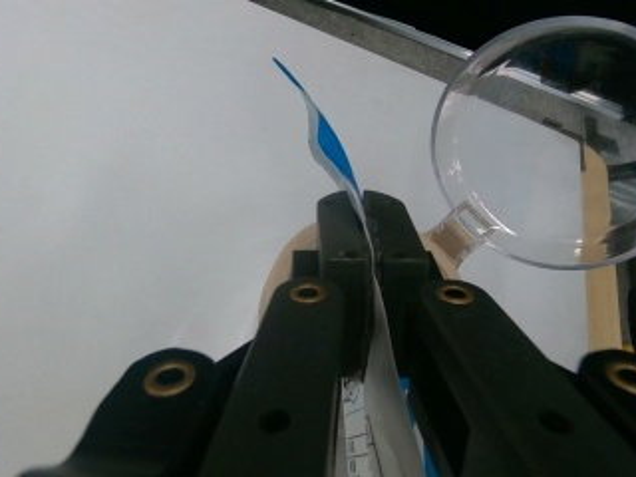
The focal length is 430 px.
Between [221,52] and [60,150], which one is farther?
[221,52]

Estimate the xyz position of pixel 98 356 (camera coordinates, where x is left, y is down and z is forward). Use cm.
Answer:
(10.7, 5.8, 21.3)

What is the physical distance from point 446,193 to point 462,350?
109mm

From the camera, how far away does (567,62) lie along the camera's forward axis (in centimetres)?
13.0

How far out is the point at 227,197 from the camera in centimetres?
26.8

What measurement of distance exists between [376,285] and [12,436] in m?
0.193

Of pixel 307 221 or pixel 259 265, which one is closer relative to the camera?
pixel 259 265

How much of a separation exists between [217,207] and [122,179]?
0.190 ft

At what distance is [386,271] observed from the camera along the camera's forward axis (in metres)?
0.090

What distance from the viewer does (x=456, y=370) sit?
0.063 m

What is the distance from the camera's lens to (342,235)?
0.101m

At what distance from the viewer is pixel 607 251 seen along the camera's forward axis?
0.135m

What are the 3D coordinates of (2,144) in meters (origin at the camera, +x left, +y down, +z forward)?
(0.182, -0.055, 0.251)

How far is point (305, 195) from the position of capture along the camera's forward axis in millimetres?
283

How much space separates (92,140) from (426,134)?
235 millimetres

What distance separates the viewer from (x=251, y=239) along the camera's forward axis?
26.0cm

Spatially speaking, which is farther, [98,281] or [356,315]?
[98,281]
